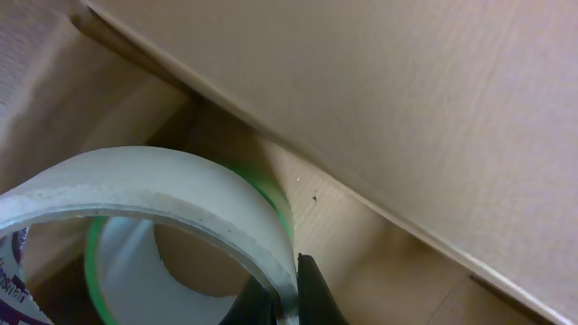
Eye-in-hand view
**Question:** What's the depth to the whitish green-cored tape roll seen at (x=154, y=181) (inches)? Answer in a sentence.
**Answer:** The estimated depth of the whitish green-cored tape roll seen at (x=154, y=181) from the camera is 3 in.

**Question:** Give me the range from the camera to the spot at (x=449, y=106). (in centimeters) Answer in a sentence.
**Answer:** The estimated depth of the spot at (x=449, y=106) from the camera is 8 cm.

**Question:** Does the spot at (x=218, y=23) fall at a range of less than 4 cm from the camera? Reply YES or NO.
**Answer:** NO.

